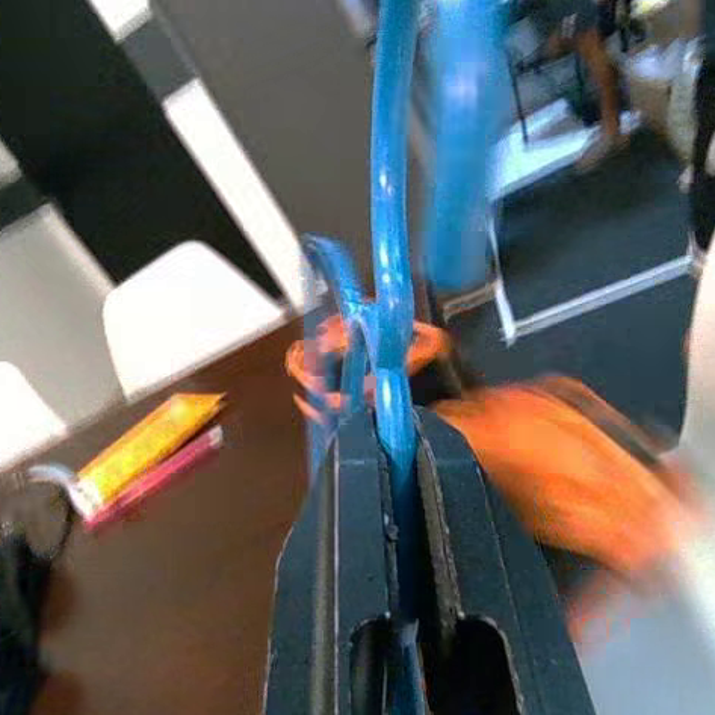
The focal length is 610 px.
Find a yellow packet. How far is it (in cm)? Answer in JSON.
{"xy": [180, 416], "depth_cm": 58.5}
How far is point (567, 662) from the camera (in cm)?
6.1
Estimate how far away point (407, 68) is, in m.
0.093
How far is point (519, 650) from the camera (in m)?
0.061
